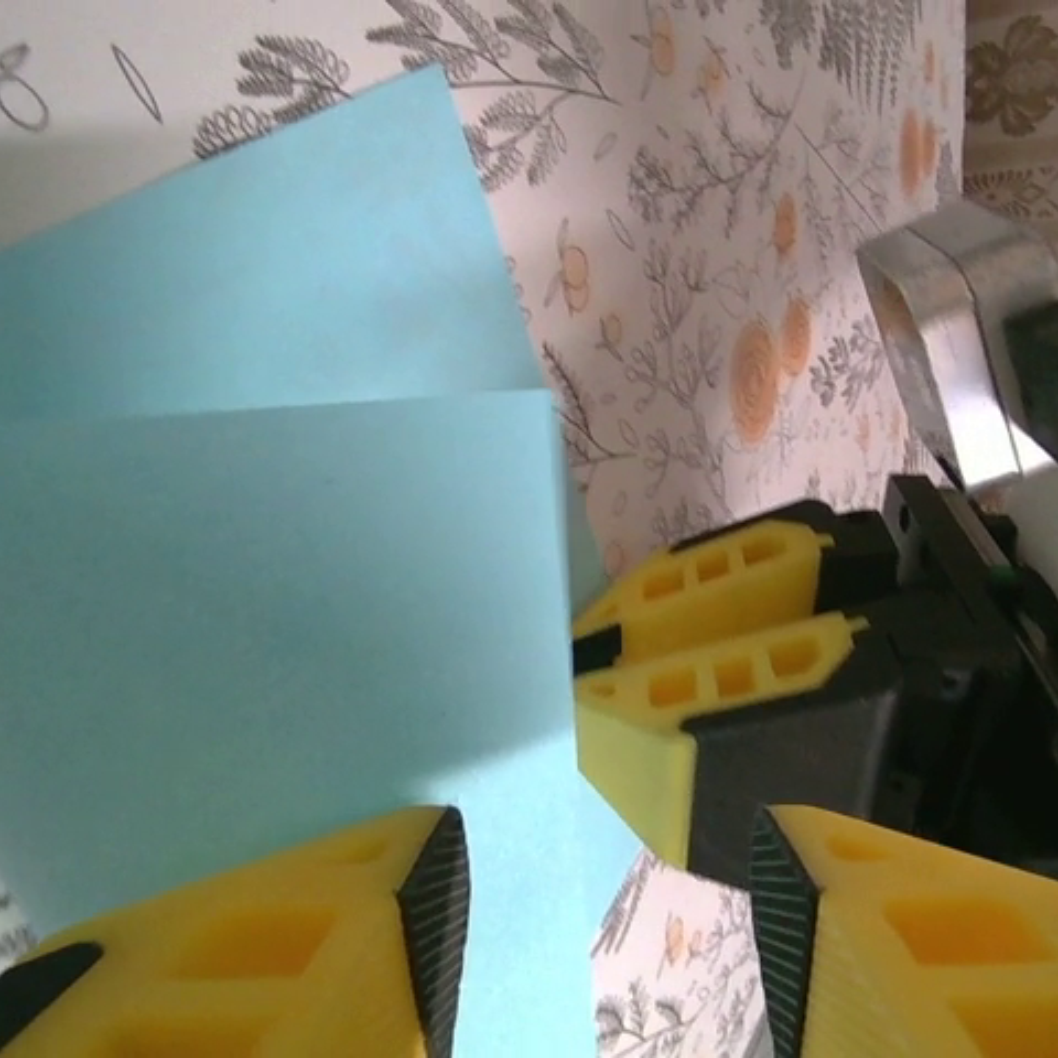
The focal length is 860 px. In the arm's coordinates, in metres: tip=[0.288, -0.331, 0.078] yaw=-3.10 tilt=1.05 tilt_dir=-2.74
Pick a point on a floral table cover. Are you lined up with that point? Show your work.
Floral table cover: at (686, 159)
Going straight down, the gripper lands at: (248, 738)
Offset right in the image ≈ 0.137 m
Offset up in the image ≈ 0.112 m
Image right, in the arm's axes = (cos(yaw), sin(yaw)) = (cos(-3.10), sin(-3.10)) = (-0.999, -0.042)
Image up, in the arm's axes = (-sin(yaw), cos(yaw)) = (0.042, -0.999)
Move = offset right × image right + offset up × image up = 0.137 × (-0.999, -0.042) + 0.112 × (0.042, -0.999) = (-0.132, -0.118) m
Goal = tip + move = (0.288, -0.331) + (-0.132, -0.118) = (0.156, -0.449) m
Distance to move = √((-0.132)² + (-0.118)²) = 0.177 m
Lined up (within 0.02 m)? 0.177 ≥ 0.02, so no
